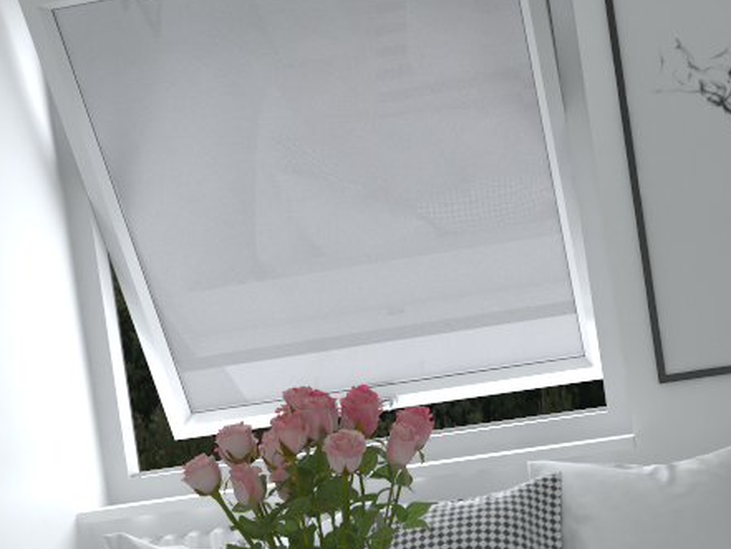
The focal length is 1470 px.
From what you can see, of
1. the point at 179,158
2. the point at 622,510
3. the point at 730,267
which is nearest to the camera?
the point at 622,510

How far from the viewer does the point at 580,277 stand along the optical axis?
13.0 ft

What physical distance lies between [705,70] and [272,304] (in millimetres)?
1362

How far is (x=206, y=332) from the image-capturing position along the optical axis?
4.22 m

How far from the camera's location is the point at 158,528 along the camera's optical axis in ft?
12.5

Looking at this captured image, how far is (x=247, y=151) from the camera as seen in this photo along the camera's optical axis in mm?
3967

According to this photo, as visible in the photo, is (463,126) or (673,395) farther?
(463,126)

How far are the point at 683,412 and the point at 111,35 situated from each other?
1.73 m

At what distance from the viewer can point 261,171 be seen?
13.1 ft

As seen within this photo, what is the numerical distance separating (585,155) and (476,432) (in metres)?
0.76

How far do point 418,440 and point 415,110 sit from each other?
5.99 feet

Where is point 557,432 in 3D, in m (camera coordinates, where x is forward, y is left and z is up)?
(3.73, -0.49, -0.40)

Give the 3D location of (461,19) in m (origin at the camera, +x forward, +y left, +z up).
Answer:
(3.74, -0.24, 0.63)

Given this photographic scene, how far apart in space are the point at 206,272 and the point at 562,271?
99cm

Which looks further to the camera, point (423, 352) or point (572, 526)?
point (423, 352)

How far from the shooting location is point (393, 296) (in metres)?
4.10

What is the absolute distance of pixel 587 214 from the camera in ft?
12.3

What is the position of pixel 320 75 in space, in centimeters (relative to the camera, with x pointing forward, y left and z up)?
(385, 11, 51)

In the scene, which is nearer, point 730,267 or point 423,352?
point 730,267

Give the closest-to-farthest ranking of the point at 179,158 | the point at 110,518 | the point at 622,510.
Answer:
the point at 622,510, the point at 110,518, the point at 179,158

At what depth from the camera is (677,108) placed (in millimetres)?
3573

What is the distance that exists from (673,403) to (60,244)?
166 cm

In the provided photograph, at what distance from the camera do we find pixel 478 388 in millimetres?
4159
